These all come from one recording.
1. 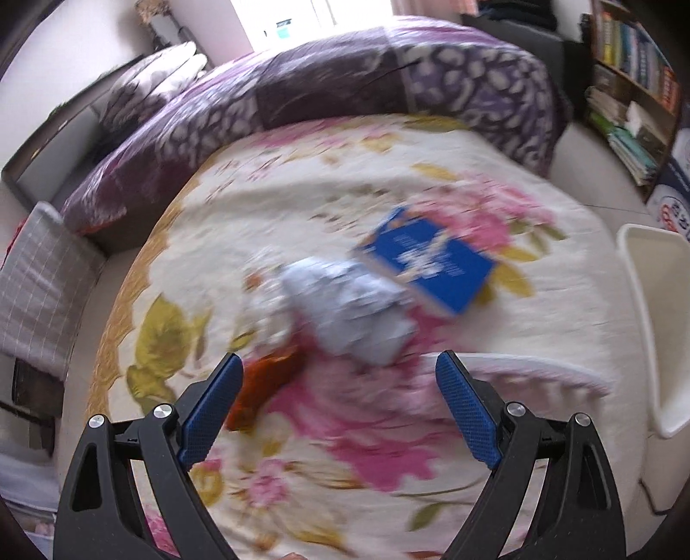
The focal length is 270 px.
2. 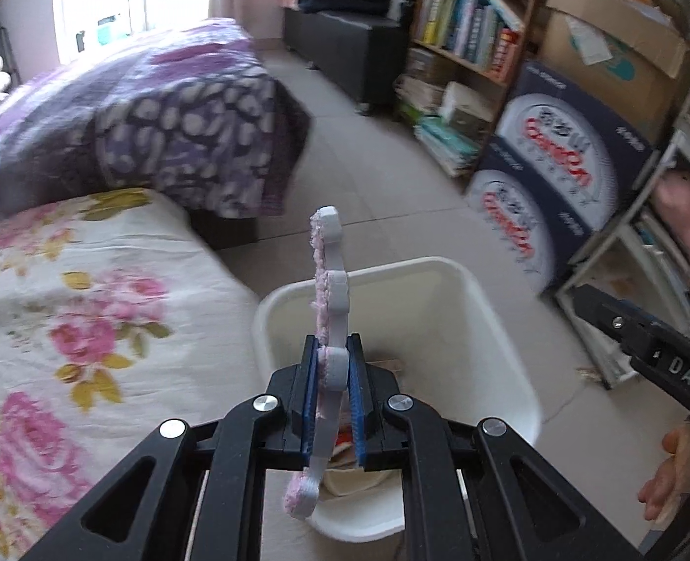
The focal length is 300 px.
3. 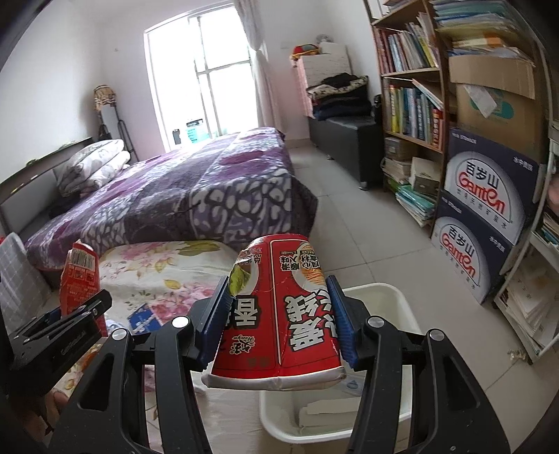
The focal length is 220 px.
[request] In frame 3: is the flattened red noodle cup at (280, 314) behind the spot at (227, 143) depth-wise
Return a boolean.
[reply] False
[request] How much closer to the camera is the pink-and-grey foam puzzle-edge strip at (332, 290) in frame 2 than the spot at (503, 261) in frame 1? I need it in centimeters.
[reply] 7.2 cm.
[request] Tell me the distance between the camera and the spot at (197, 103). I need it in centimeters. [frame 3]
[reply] 220.3 cm.
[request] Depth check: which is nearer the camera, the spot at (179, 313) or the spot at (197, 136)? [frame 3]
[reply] The spot at (179, 313).
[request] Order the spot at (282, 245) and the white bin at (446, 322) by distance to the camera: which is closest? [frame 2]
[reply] The white bin at (446, 322).
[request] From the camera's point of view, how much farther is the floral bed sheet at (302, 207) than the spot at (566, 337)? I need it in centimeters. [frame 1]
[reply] 12.5 cm.
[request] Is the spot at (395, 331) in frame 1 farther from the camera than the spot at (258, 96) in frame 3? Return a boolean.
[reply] False
